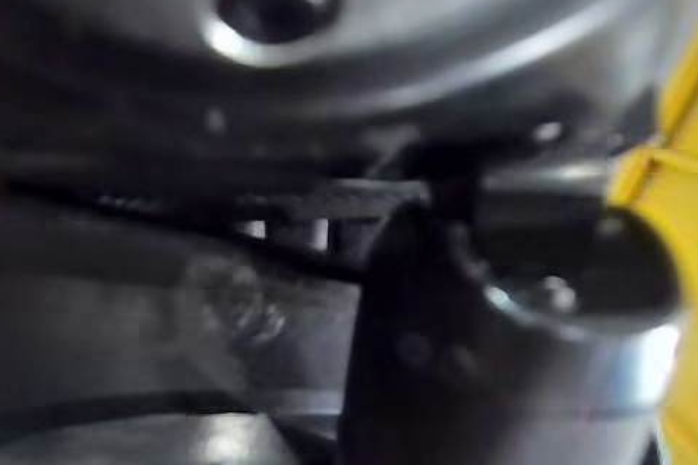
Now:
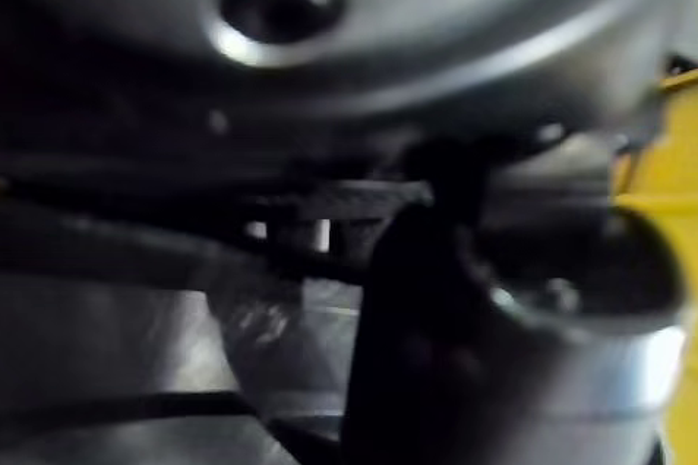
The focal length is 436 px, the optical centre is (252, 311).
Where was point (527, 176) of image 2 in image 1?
on the gripper
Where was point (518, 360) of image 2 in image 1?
on the gripper
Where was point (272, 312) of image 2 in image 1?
moved
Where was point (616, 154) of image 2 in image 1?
on the gripper
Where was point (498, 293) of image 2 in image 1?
on the gripper
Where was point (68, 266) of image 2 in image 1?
on the gripper
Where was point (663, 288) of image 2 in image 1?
on the gripper
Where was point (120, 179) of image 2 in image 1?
on the gripper
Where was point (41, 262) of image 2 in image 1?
on the gripper
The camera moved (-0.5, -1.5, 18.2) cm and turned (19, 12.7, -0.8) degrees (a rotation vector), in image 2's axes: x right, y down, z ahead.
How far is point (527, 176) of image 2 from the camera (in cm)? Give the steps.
Match in image 1: it moves with the camera, so can't triangulate
Estimated depth: about 4.9 cm
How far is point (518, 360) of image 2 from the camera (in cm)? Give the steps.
Match in image 1: it moves with the camera, so can't triangulate
Estimated depth: about 4.6 cm
